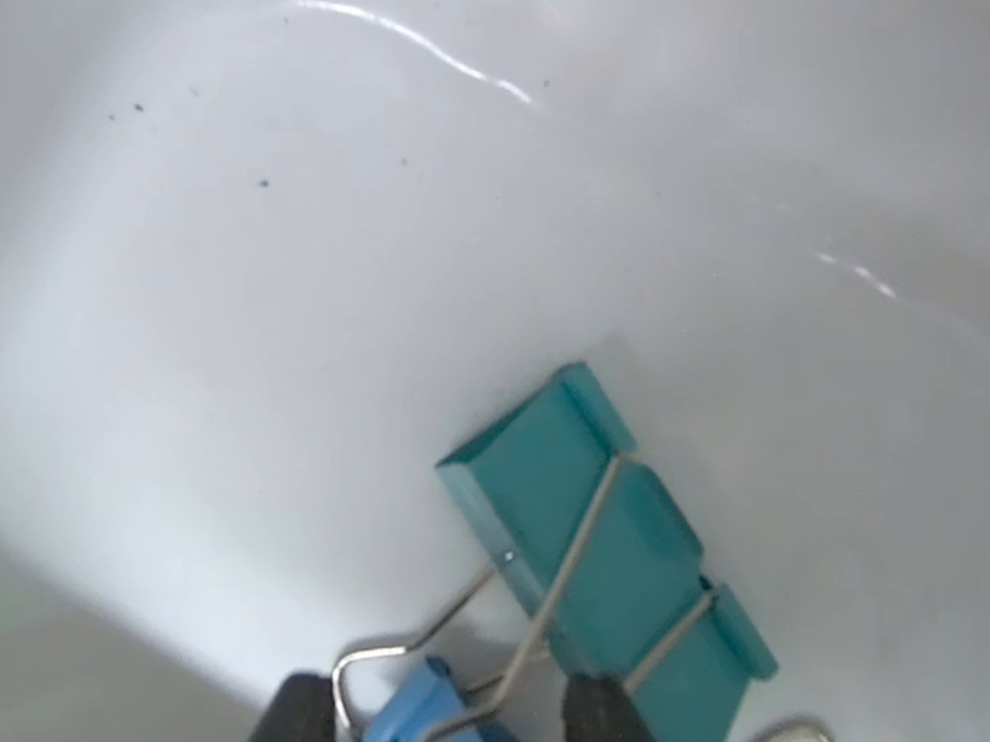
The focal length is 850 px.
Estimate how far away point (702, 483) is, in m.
0.13
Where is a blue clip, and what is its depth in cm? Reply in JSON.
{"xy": [652, 626], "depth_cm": 12.6}
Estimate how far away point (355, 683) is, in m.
0.13
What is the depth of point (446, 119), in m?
0.14
